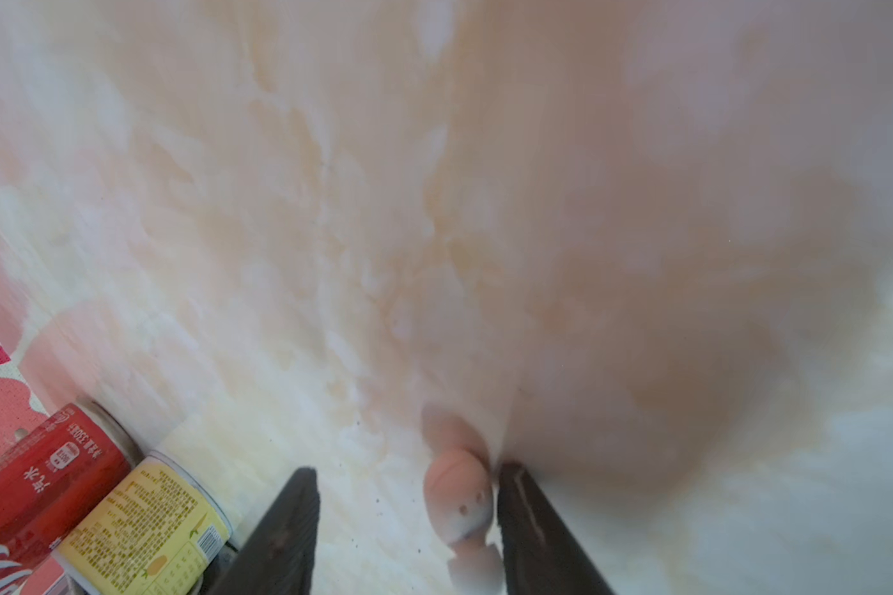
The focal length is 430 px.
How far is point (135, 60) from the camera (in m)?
0.093
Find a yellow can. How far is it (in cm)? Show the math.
Position in the image: (139, 551)
Edge pixels: (103, 500), (193, 585)
Size in the image = √((193 - 103)² + (585 - 500)²) = 124 px
Real size ≈ 6.9 cm
Distance = focal length · real size / size in the image = 430 · 6.9 / 124 = 23.9 cm
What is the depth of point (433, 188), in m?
0.070
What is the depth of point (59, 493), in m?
0.258
